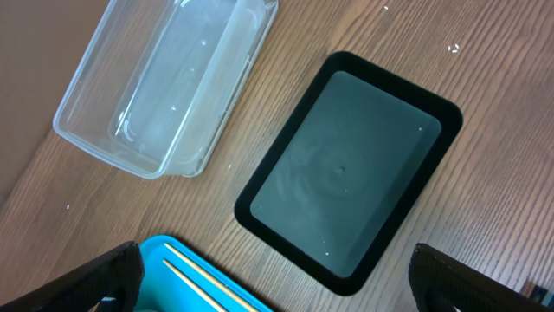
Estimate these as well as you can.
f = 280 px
gap fingertips the chopstick at [176, 251]: 14.5in
